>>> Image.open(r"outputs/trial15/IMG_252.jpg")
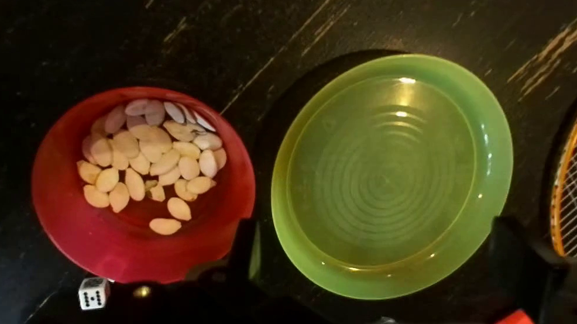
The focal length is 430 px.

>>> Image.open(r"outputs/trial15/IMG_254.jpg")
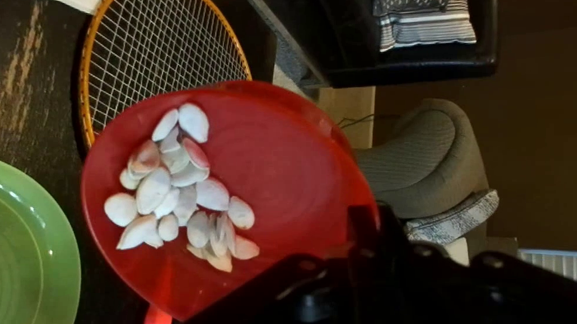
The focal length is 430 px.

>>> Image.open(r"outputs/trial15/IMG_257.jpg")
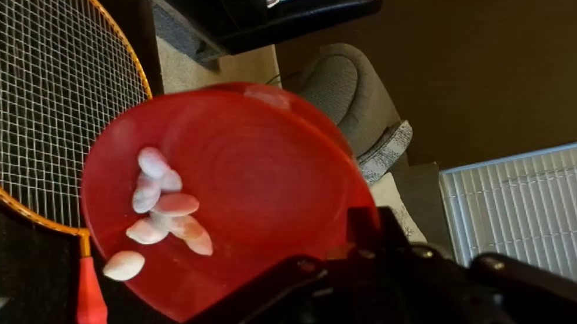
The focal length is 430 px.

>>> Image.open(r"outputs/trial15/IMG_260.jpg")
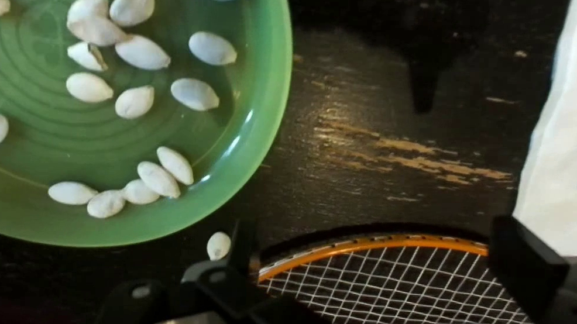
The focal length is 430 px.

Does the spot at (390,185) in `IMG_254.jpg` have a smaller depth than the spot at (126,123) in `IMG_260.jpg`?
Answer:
No.
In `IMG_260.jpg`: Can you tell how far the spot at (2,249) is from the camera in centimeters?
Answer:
23 cm.
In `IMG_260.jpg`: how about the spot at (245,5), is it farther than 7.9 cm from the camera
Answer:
Yes.
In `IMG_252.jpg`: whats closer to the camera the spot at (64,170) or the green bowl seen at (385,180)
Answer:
The spot at (64,170).
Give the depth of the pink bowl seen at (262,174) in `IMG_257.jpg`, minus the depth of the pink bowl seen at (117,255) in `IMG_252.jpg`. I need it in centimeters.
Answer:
-9 cm.
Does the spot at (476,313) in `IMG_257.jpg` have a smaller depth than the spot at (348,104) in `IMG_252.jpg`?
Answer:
Yes.
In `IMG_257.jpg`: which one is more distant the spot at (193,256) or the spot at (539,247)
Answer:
The spot at (539,247).
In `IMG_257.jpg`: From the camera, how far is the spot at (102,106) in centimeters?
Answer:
50 cm.
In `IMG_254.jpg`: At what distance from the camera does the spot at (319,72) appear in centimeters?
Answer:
171 cm.
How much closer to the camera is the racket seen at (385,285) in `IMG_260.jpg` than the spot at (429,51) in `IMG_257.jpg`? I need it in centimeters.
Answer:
223 cm.
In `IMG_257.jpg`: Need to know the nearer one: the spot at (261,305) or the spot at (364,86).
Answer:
The spot at (261,305).
